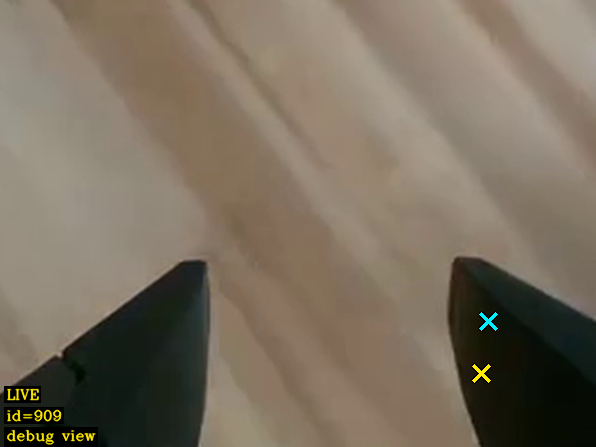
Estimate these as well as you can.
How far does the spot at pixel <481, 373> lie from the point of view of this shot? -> Somewhere near 3.7 inches.
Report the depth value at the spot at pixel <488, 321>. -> It's about 3.6 inches away.
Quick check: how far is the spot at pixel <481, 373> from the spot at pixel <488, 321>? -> Around 0.3 inches, point to point.
